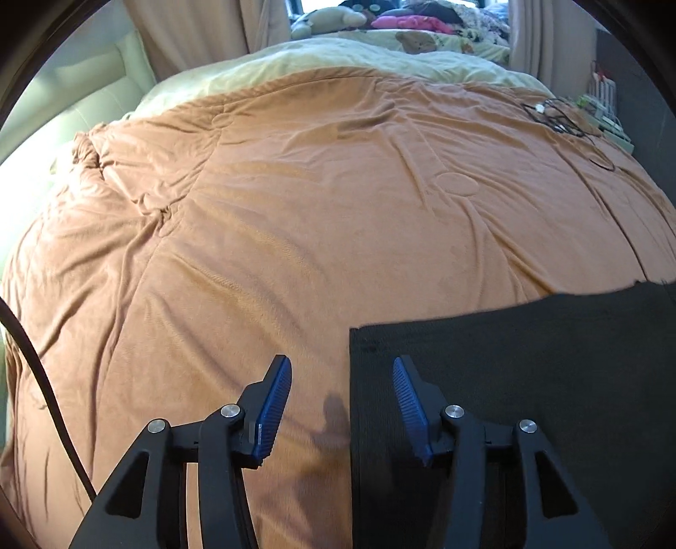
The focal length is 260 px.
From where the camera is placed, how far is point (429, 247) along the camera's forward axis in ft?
0.646

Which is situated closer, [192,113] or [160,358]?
[160,358]

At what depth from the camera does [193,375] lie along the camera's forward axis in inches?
6.15

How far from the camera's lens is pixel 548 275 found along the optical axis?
0.166 meters

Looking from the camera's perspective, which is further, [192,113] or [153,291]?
[192,113]

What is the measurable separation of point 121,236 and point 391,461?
1.385 feet

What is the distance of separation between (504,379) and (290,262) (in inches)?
6.99

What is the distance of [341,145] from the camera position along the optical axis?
1.044ft

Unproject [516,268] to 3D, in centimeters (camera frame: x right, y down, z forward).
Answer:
(14.5, -1.8, 17.5)

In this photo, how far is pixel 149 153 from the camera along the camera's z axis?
0.380 m

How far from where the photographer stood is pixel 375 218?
0.729 ft

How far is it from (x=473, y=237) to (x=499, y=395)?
0.134 m

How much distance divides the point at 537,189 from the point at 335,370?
309 millimetres

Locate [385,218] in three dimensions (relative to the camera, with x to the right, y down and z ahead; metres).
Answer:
(0.041, -0.064, 0.221)

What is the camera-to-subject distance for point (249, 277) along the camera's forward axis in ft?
0.657

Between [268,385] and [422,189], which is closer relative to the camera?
[268,385]

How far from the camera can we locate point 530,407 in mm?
111
